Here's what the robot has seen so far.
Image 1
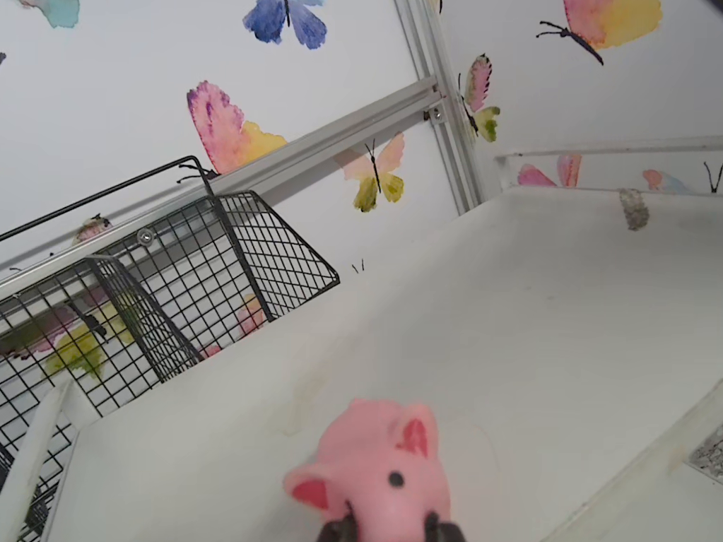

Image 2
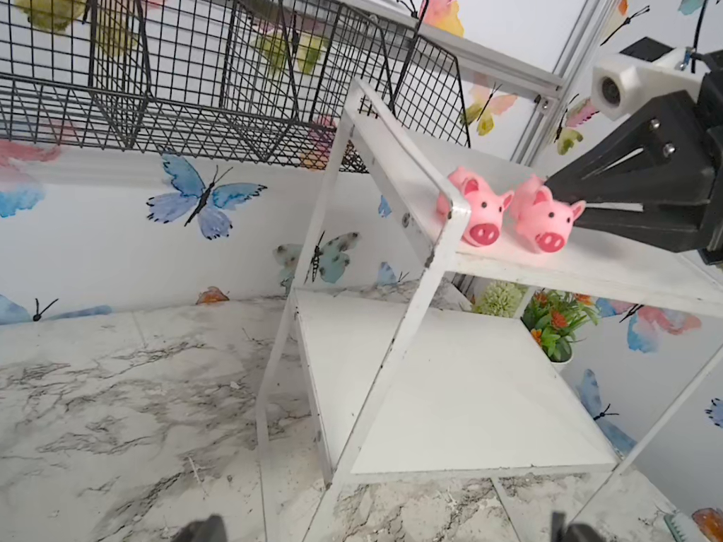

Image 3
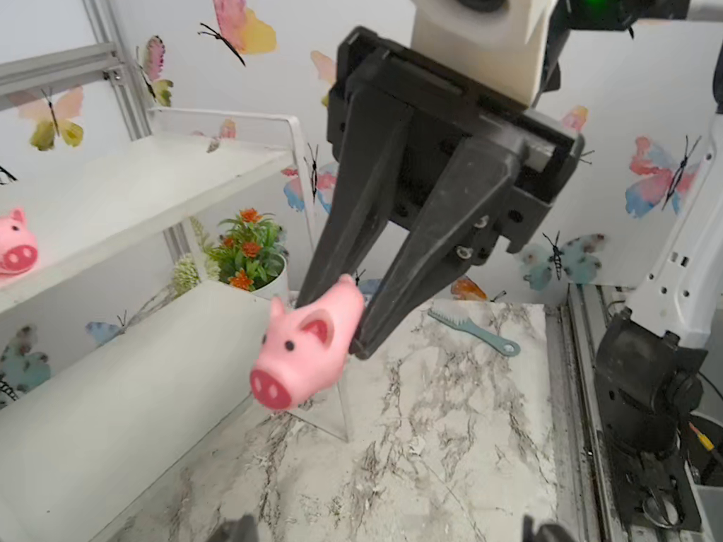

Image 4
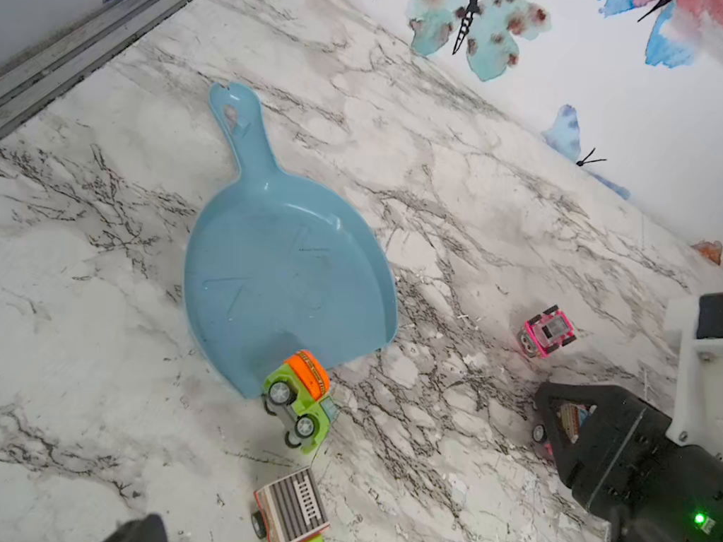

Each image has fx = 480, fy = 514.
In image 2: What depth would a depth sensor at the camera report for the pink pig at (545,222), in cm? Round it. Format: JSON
{"result_cm": 25}
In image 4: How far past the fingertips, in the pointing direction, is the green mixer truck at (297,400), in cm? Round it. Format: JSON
{"result_cm": 15}
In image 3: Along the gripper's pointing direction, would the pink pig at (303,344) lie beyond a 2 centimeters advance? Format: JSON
{"result": true}
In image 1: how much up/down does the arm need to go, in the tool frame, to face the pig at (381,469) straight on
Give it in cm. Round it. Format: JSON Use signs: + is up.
{"up_cm": 1}
